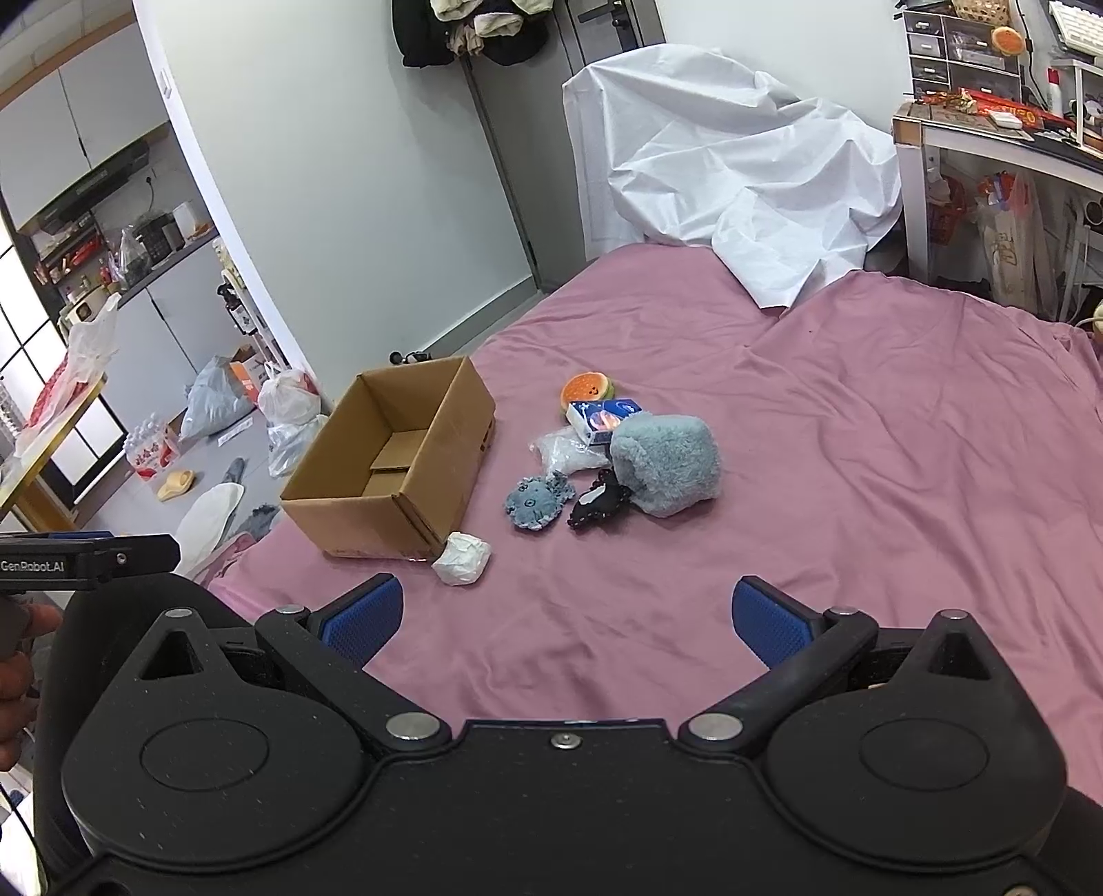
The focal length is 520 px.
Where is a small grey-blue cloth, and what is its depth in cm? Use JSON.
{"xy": [668, 455], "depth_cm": 37.7}
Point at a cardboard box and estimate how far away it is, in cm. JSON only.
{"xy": [385, 480], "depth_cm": 57.4}
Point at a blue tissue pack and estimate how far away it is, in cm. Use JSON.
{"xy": [595, 421], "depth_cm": 47.1}
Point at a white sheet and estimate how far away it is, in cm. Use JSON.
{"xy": [695, 147], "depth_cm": 84.2}
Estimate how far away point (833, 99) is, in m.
0.806
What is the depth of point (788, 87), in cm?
85.6
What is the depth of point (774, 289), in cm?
60.1
